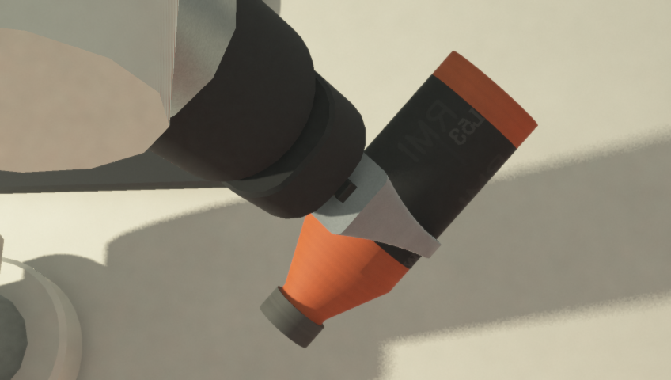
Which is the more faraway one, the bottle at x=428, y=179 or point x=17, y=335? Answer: Point x=17, y=335.
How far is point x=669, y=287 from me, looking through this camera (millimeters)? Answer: 897mm.
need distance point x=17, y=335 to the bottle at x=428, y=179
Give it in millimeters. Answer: 409mm.
